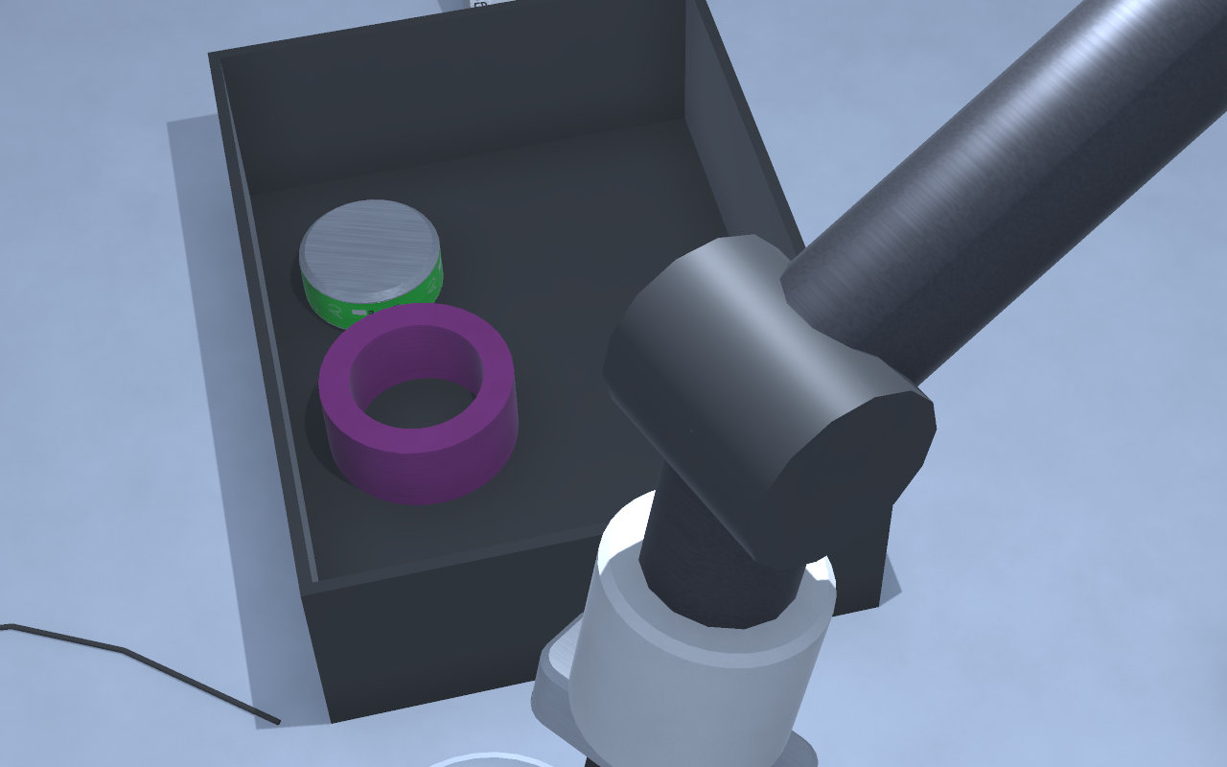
(1) Say how far the surface at [314, 565] is from the can at [369, 261].
Solution: ~0.2 metres
(2) Guess how far the can at [369, 261] is from the lens.
Solution: 1.3 metres or so.
(3) whats closer to the camera the surface at [929, 126] or the surface at [314, 565]
Solution: It looks like the surface at [314, 565] is nearer.
(4) I need to know: is the surface at [366, 488] over 0.59 metres from the camera?
Solution: Yes.
